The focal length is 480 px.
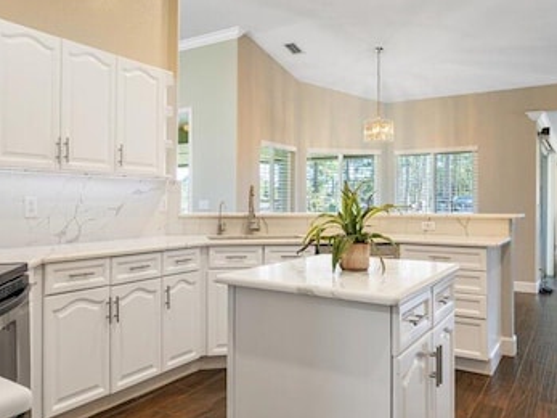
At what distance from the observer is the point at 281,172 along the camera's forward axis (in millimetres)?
6730

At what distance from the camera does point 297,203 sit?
6.97m

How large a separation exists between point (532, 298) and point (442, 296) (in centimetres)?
512

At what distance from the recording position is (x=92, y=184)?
3257 mm

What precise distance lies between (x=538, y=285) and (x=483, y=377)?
405 cm

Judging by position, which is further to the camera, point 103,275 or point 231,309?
point 103,275

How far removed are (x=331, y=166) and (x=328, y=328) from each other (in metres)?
6.25

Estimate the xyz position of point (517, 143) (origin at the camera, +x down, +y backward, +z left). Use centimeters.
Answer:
(-93, -696, -343)

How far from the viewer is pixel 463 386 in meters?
3.19

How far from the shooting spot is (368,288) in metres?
1.59

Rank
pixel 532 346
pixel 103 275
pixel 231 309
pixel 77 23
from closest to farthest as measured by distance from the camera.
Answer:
pixel 231 309 → pixel 103 275 → pixel 77 23 → pixel 532 346

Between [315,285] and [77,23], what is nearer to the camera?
[315,285]

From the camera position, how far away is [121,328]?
2689mm

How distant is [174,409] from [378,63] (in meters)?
5.42

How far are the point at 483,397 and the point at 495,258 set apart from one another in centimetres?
108

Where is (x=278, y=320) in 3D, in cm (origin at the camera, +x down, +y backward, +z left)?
(40, -171, 0)

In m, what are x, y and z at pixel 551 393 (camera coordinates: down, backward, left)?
(1.18, -3.08, -1.74)

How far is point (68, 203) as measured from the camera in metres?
3.11

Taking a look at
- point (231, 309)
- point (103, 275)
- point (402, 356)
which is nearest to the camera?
point (402, 356)

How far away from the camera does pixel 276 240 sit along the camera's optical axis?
11.8 ft

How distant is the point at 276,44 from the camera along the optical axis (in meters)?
6.06

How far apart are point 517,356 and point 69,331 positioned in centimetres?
334

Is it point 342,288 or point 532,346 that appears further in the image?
point 532,346
